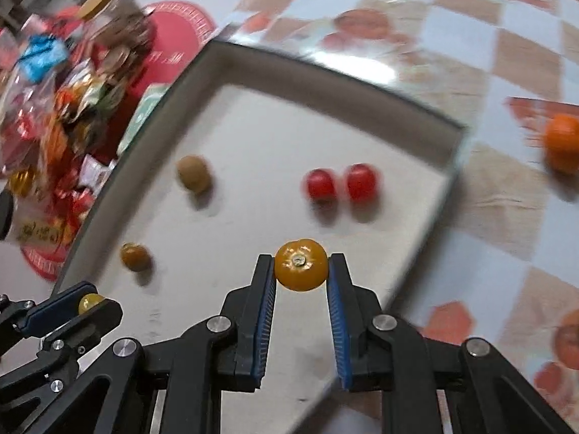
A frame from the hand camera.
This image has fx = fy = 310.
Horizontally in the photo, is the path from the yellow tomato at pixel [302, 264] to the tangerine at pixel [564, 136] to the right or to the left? right
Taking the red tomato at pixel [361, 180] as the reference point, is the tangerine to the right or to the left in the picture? right
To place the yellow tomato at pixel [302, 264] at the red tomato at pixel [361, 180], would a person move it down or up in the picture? up
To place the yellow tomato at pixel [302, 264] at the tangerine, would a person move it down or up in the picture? up
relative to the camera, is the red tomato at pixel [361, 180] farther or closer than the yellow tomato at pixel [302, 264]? farther
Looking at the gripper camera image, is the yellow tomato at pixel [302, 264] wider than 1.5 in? nope
